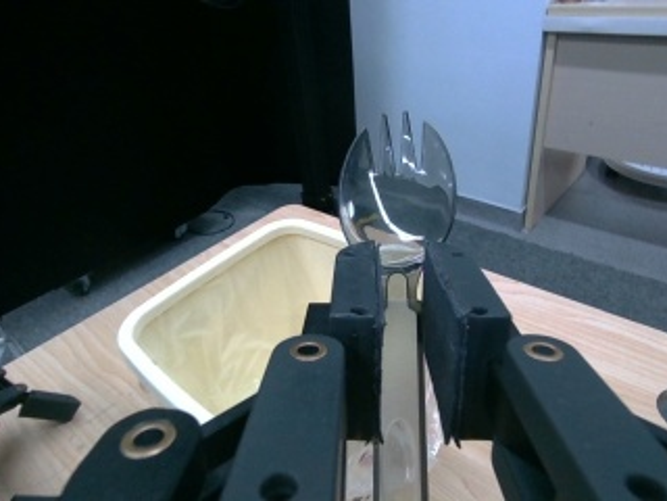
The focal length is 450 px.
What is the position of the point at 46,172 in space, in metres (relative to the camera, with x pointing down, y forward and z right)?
(-0.234, 1.406, -0.856)

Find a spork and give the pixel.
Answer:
(399, 197)

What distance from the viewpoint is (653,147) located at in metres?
1.235

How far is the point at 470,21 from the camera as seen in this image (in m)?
1.384

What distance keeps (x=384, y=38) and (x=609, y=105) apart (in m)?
0.783

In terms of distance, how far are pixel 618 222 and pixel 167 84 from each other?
168.4 centimetres

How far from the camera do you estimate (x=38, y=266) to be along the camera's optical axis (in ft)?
4.936

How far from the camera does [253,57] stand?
1.751 m

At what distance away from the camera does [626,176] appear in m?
1.860

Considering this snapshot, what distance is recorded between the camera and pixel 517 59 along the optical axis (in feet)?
4.426

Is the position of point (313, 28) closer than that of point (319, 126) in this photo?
Yes

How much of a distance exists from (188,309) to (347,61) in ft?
4.714

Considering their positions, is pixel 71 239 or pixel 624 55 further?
pixel 71 239

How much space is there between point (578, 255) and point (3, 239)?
180.9cm

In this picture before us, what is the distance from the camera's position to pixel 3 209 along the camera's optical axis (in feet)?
4.477

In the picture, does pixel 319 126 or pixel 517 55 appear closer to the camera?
pixel 517 55

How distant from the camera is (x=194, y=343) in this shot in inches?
13.14

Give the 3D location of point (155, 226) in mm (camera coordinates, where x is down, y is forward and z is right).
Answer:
(-91, 1768, -675)
